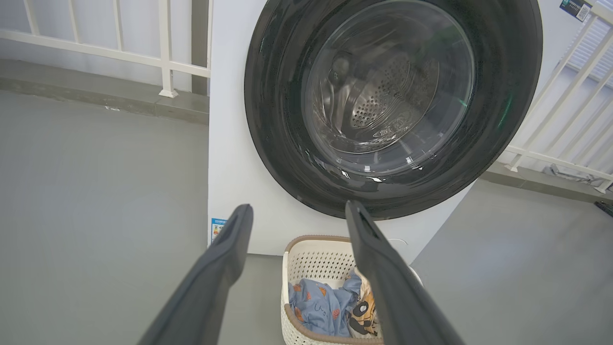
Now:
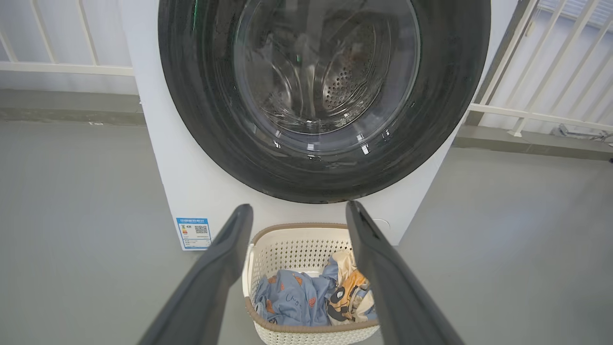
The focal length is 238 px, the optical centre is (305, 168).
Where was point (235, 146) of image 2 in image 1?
[290, 158]
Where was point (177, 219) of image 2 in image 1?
[212, 220]
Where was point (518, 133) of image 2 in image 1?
[514, 168]
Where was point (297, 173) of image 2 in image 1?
[340, 189]
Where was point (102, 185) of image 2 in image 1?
[120, 174]
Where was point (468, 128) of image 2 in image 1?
hidden
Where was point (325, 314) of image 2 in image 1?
[347, 326]
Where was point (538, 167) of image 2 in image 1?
[530, 203]
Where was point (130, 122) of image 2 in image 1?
[147, 112]
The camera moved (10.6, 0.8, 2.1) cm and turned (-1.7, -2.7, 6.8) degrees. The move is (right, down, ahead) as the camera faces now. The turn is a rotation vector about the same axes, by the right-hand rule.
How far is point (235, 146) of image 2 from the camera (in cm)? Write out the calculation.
Match in image 1: (290, 158)
Lens distortion: small
Without the rotation = (290, 158) rotated by (1.7, 2.7, -6.8) degrees = (300, 152)
Disparity in x = 300 - 235 = 65 px
Pixels from centre = 300 - 305 = -5 px
Depth = (focal length * move right - pixels from centre * move ahead) / disparity = (238 * 10.6 - (-5) * 2.1) / 65 = (2522.8 - (-10.5)) / 65 = 2533.3 / 65 = 39.0 cm
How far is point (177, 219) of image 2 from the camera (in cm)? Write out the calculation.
Match in image 1: (212, 220)
Lens distortion: small
Without the rotation = (212, 220) rotated by (1.7, 2.7, -6.8) degrees = (231, 222)
Disparity in x = 231 - 177 = 54 px
Pixels from centre = 231 - 305 = -74 px
Depth = (focal length * move right - pixels from centre * move ahead) / disparity = (238 * 10.6 - (-74) * 2.1) / 54 = (2522.8 - (-155.4)) / 54 = 2678.2 / 54 = 49.6 cm
